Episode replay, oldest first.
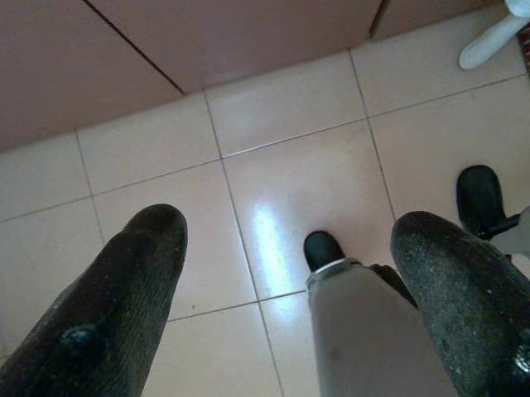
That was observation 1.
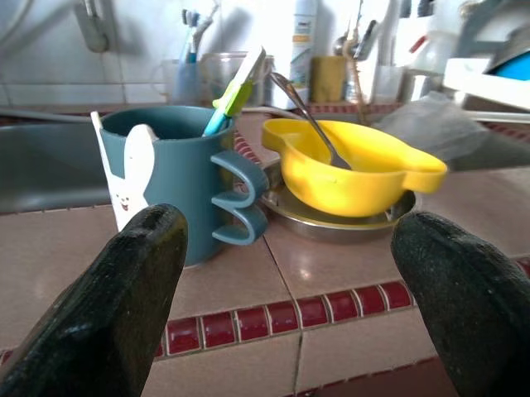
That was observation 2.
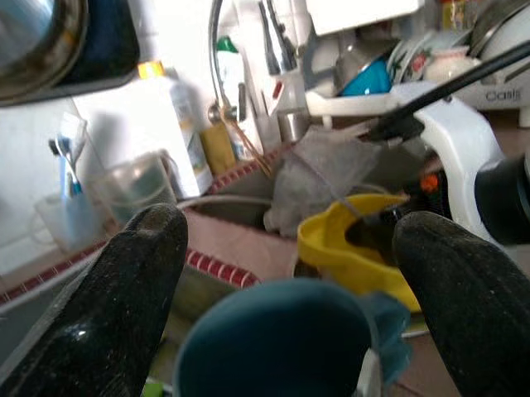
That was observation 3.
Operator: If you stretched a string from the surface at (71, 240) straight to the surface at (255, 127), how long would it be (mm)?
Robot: Close to 392 mm.
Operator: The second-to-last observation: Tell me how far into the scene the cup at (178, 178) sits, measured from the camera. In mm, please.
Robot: Looks like 177 mm.
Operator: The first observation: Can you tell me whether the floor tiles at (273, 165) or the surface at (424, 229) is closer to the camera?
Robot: The surface at (424, 229) is nearer the lens.
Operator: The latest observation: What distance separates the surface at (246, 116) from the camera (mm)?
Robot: I'd say 664 mm.
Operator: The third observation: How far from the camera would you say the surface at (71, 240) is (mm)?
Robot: It's about 466 mm away.
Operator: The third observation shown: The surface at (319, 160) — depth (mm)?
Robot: Roughly 648 mm from the viewpoint.
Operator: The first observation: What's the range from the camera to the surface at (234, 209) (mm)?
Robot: Roughly 669 mm from the viewpoint.
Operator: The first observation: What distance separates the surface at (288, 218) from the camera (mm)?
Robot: Roughly 669 mm from the viewpoint.
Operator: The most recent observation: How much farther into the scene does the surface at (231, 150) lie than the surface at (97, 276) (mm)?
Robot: Around 625 mm deeper.
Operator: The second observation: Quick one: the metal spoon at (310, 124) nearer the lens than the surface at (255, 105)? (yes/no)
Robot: yes
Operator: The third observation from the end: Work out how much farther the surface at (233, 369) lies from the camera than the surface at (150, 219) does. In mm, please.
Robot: The surface at (233, 369) is 595 mm farther back.
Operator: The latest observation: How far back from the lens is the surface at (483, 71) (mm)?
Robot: Roughly 162 mm.
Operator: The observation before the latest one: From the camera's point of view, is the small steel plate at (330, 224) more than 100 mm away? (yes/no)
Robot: yes
